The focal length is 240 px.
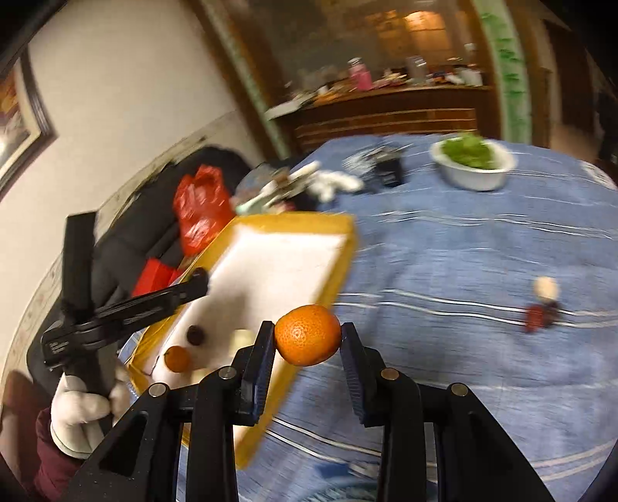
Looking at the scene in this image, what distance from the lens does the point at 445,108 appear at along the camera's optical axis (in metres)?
0.733

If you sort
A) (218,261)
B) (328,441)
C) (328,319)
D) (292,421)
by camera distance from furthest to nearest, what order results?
(218,261), (292,421), (328,441), (328,319)

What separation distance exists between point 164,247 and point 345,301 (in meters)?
1.095

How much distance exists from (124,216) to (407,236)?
1288mm

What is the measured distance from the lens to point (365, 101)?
900 mm

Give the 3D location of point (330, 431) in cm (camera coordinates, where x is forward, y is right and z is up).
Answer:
(15.9, 2.0, -13.5)

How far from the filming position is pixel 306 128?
1187 millimetres

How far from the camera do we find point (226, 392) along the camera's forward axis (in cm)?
7.0

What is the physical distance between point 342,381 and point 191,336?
0.658ft

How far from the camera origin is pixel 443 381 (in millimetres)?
158

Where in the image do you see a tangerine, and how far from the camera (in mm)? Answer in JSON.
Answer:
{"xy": [307, 334], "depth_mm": 112}

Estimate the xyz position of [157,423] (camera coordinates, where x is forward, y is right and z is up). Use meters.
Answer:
(0.049, -0.044, -0.047)

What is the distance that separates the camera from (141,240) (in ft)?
3.164

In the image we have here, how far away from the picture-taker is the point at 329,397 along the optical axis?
0.614 feet

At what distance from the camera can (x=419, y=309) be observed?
0.209 meters

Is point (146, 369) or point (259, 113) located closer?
point (146, 369)

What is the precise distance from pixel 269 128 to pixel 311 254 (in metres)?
1.523

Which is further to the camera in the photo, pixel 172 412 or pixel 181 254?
pixel 181 254
